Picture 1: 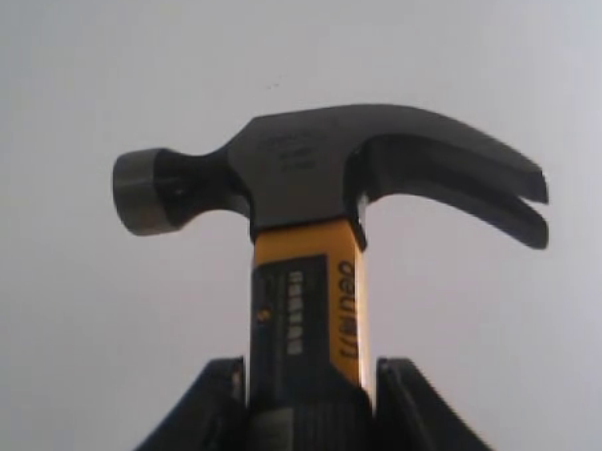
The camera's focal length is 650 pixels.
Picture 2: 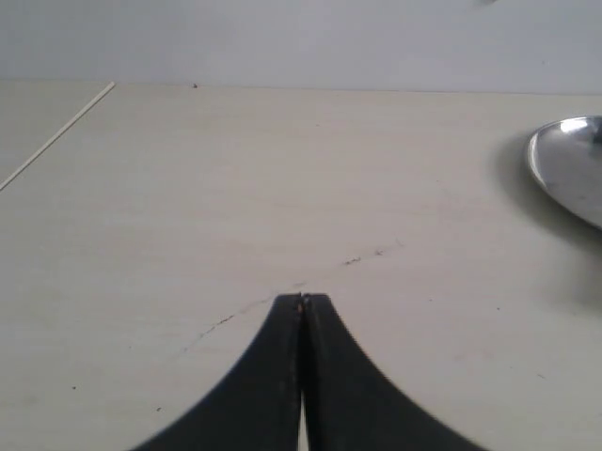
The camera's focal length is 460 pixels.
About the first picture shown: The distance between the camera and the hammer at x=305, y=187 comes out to 128 mm.
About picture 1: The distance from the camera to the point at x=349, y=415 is 97 mm.
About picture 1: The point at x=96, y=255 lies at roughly 470 mm from the camera.
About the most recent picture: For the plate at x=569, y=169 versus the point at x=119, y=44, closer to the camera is the plate at x=569, y=169.
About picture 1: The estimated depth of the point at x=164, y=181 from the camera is 137 mm.
